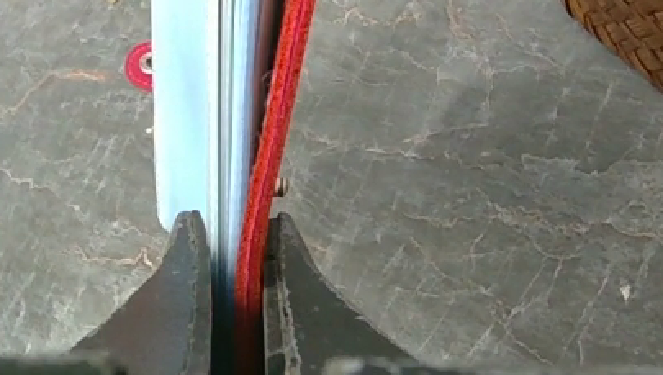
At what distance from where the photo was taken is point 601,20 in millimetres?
251

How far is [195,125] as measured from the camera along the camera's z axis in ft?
0.373

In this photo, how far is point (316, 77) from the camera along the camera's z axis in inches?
13.60

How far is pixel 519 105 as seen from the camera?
27.8 centimetres

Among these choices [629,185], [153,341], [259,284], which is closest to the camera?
[153,341]

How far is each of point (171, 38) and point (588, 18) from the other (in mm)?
194

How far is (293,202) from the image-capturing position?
12.52 inches

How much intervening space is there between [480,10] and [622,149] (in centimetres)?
9.2

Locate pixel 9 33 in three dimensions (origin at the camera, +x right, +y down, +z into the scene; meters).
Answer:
(-0.280, -0.133, 0.580)

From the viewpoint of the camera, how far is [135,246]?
14.35 inches

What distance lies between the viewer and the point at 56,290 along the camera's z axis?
0.385 m

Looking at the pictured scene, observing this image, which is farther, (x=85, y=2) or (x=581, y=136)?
(x=85, y=2)

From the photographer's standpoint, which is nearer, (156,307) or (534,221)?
(156,307)

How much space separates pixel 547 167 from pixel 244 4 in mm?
186

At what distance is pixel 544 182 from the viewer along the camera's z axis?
0.259 meters

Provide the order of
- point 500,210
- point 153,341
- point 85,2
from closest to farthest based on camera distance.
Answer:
point 153,341, point 500,210, point 85,2

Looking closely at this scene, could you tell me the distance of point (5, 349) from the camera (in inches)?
15.23

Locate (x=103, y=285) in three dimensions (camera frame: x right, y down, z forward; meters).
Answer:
(-0.120, 0.052, 0.365)

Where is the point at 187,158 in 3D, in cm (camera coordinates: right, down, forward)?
(-2.5, -0.5, 11.8)

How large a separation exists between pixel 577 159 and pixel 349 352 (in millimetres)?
196

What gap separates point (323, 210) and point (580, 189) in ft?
0.342

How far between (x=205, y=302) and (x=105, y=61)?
0.407 m
